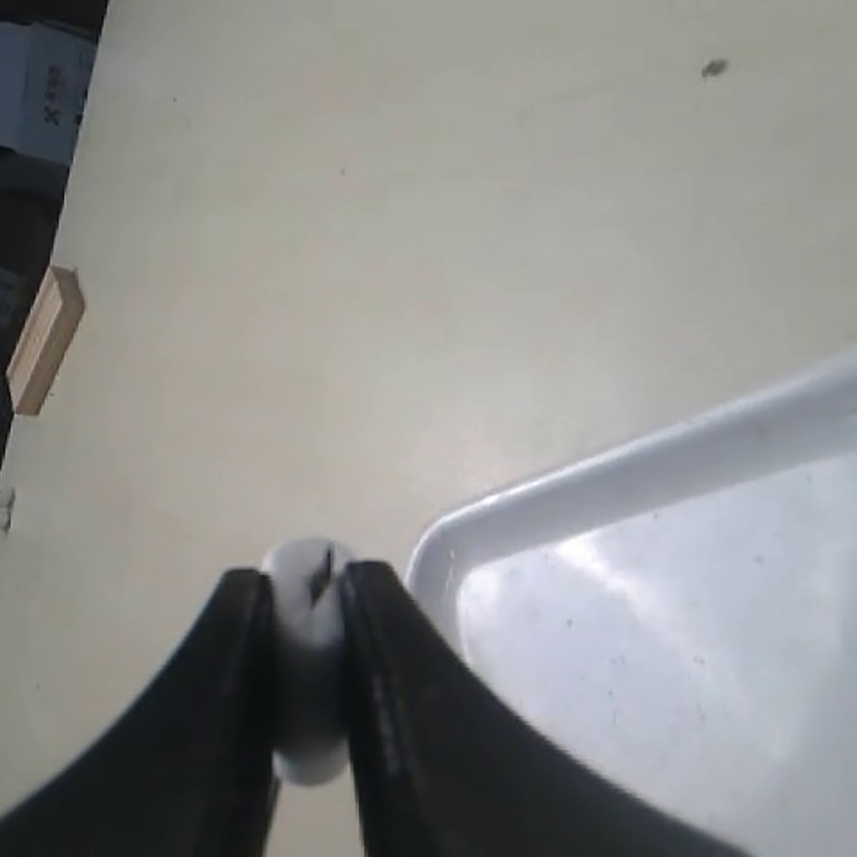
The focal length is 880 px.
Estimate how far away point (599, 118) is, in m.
0.289
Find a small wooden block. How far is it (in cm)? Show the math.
Location: (54, 320)
Edge pixels: (16, 413), (72, 272)
Span in pixels = √((72 − 16)² + (413 − 272)²) = 152 px
Real span ≈ 12.7 cm
Distance from the camera = focal length × real span / span in pixels = 880 × 12.7 / 152 = 73.5 cm
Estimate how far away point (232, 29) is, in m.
0.547
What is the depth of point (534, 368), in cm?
29.2
